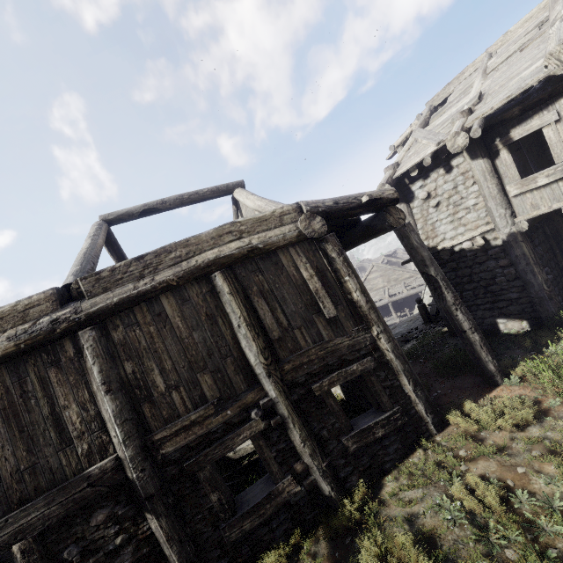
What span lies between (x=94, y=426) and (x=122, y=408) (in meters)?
0.51

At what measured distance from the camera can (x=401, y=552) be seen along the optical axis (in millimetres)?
3717

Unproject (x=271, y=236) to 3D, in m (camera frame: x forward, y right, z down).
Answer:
(5.64, -0.20, -0.91)

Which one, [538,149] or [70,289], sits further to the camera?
[538,149]

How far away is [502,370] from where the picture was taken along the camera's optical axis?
637cm

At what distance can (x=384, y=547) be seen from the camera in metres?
4.04

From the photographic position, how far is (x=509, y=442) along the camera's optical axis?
4809mm

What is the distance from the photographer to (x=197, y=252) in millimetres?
5328

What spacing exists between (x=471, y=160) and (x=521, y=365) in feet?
18.4

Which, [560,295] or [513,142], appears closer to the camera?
[513,142]

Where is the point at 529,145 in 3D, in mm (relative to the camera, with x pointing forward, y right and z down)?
(10453, 9195, -5047)

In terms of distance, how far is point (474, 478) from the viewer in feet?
14.2

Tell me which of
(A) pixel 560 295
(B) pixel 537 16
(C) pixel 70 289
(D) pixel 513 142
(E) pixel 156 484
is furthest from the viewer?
(B) pixel 537 16

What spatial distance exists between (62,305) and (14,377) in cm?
123

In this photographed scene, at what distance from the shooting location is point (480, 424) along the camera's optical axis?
5.48 metres

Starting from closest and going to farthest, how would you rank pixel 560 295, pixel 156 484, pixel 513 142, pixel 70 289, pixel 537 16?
pixel 156 484 < pixel 70 289 < pixel 513 142 < pixel 560 295 < pixel 537 16

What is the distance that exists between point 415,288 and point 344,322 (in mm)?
26253

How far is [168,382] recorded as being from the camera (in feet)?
15.7

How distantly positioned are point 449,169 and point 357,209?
4.57m

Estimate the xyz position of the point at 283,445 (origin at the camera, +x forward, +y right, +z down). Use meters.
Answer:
(5.03, 0.04, 2.93)

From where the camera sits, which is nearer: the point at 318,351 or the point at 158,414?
the point at 158,414

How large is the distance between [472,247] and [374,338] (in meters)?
5.44

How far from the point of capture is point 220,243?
5.48 metres
